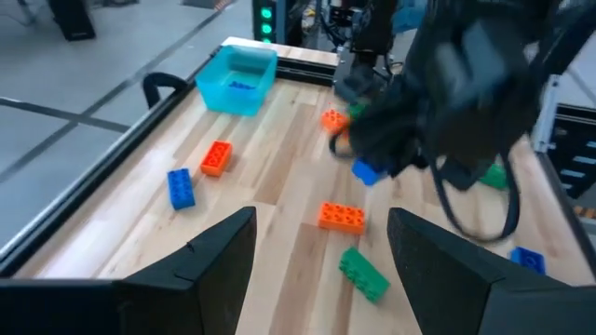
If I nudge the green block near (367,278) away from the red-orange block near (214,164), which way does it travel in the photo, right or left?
right
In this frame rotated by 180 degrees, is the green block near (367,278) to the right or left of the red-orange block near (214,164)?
left
